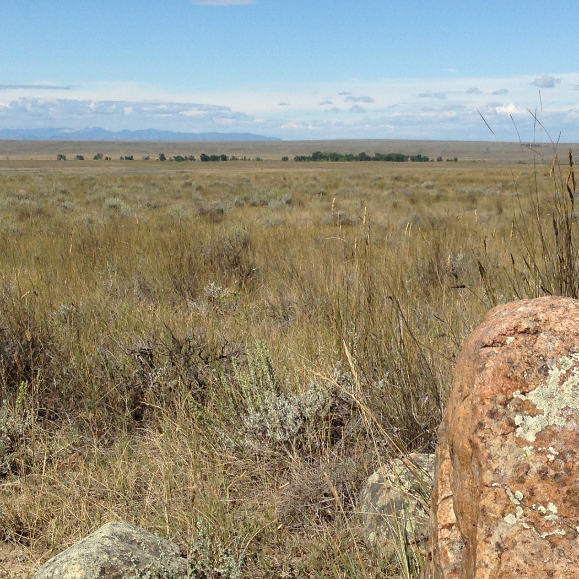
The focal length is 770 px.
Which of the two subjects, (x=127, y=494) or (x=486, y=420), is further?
(x=127, y=494)

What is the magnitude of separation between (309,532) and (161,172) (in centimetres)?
6288

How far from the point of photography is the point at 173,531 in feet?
11.5

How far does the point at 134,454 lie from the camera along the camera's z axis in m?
4.38

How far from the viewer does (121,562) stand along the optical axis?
9.98ft

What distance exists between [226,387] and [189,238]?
5490mm

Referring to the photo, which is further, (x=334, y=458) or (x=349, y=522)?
(x=334, y=458)

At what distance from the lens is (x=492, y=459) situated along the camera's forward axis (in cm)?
156

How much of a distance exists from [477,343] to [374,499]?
1.89m

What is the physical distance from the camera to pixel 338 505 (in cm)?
347

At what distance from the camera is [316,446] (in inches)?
165

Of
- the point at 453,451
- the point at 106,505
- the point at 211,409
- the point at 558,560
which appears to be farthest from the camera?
the point at 211,409

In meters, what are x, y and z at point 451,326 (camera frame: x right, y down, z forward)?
(1.00, 0.22, 4.75)

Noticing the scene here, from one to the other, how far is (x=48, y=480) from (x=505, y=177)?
42.3 metres

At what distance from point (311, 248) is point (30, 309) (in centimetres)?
451

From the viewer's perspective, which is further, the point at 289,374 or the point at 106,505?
the point at 289,374

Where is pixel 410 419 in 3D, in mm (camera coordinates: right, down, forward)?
(654, 695, 4193)

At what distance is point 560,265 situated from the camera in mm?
3869

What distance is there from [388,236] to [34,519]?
6.11m

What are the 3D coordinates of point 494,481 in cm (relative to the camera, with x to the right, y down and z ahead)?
(41, 38, 154)

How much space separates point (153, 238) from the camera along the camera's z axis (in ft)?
33.0

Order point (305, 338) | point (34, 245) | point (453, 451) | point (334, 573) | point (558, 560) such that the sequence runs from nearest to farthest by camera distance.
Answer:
point (558, 560), point (453, 451), point (334, 573), point (305, 338), point (34, 245)

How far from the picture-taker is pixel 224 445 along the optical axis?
14.3ft
